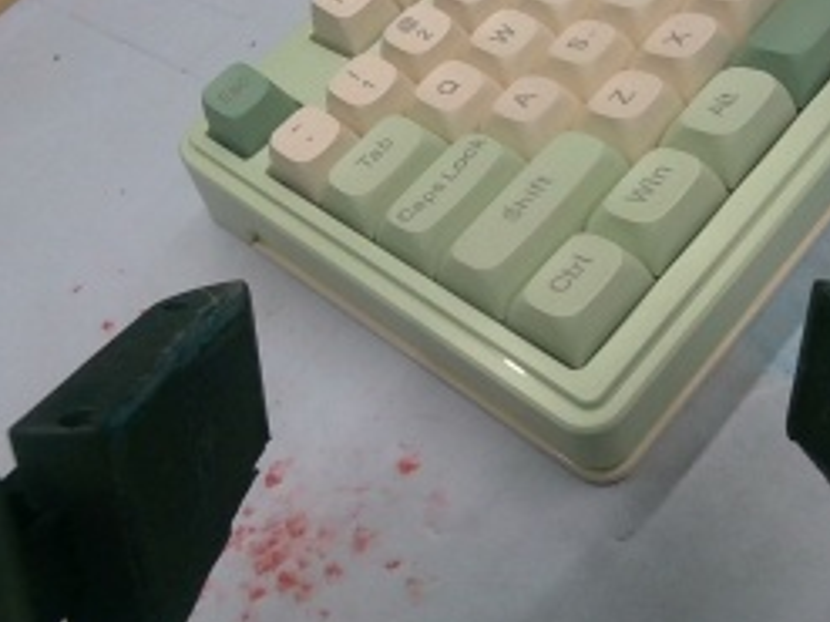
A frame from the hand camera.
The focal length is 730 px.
Operator: The Ctrl key at pixel (586,287) width?
Robot: Approx. 2.2 cm
Operator: please estimate depth for the Ctrl key at pixel (586,287)
Robot: Approx. 12.8 cm
Operator: The long green spacebar — depth?
Robot: Approx. 14.3 cm
Operator: Depth of the keyboard from the viewer?
Robot: Approx. 14.6 cm
